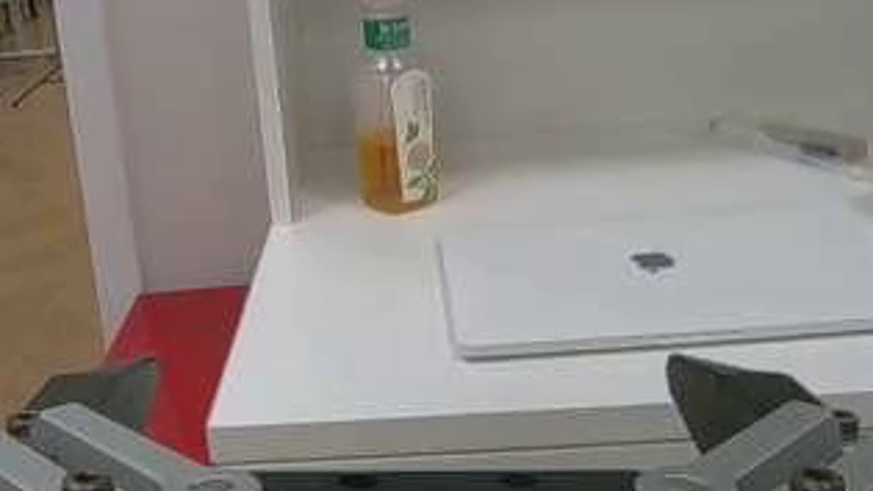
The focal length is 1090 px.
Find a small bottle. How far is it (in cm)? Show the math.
Location: (394, 95)
Opposite edges: (354, 99), (429, 94)
Span in the image = √((429 - 354)² + (99 - 94)²) = 75 px
Actual span ≈ 6.5 cm
Depth = focal length × actual span / span in the image = 1090 × 6.5 / 75 = 94.5 cm
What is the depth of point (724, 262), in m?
0.771
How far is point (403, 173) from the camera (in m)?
0.935
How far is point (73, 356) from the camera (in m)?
2.385
